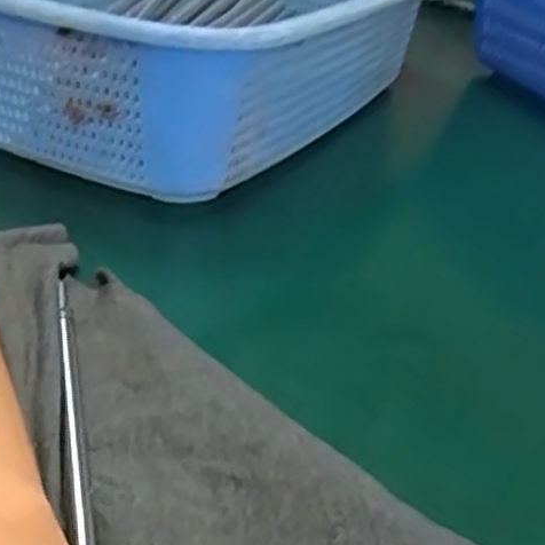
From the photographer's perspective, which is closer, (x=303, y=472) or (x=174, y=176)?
(x=303, y=472)

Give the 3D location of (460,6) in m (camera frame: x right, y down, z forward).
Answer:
(0.171, -0.242, 0.763)

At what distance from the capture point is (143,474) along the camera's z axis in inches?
9.37

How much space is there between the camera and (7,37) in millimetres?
365

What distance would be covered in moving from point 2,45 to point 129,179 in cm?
8.1

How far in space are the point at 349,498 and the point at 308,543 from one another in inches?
0.64

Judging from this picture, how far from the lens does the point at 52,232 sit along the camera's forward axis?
33.5cm

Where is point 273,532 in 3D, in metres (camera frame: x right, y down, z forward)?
(0.000, 0.069, 0.218)

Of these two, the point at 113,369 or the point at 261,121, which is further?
the point at 261,121

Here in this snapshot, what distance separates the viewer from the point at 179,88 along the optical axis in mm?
350

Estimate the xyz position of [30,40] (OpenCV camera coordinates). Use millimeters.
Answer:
(-105, -100, 359)

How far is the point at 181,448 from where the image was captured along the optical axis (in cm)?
24.7

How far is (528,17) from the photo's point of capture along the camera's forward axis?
0.564 metres

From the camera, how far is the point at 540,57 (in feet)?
1.914

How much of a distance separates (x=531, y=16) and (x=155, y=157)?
31.5 cm

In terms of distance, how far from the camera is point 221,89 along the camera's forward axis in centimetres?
35.5

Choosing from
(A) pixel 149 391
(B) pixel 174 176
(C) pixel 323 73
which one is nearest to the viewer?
(A) pixel 149 391

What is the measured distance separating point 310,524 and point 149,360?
0.280 feet

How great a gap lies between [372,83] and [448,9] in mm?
310

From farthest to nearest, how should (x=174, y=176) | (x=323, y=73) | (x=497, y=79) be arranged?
1. (x=497, y=79)
2. (x=323, y=73)
3. (x=174, y=176)

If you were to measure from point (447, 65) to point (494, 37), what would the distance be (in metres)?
0.064

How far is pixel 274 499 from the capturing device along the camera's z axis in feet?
0.738

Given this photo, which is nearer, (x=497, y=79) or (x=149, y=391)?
(x=149, y=391)
